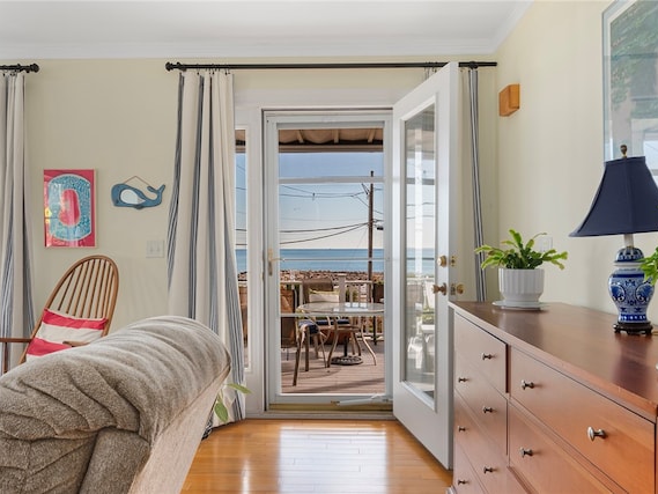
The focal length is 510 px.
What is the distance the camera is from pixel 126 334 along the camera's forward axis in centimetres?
103

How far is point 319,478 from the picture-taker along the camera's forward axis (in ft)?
8.41

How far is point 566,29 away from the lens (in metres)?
2.26

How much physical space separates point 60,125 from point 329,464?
2.75 metres

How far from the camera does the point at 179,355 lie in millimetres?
1007

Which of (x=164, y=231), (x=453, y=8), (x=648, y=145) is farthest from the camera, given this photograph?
(x=164, y=231)

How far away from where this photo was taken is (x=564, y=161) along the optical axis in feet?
7.46

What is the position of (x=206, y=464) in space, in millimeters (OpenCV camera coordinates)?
(-661, 1172, 2737)

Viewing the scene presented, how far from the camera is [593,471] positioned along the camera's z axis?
0.99m

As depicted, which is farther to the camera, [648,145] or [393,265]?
[393,265]

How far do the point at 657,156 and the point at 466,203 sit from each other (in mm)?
1691

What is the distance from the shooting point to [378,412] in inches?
137

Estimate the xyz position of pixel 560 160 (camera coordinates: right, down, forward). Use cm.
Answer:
(106, -40, 232)

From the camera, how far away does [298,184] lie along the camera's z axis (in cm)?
364

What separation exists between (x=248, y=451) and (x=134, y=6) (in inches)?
102

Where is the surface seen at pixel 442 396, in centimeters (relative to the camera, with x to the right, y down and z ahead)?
(60, 79, 268)

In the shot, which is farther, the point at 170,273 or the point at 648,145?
the point at 170,273

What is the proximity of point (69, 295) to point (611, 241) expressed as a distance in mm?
3136

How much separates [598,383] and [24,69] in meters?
3.73

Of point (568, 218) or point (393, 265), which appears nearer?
point (568, 218)

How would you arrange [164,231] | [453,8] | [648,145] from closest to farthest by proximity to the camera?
[648,145] → [453,8] → [164,231]

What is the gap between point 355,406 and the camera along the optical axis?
140 inches

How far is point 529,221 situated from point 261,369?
6.43ft
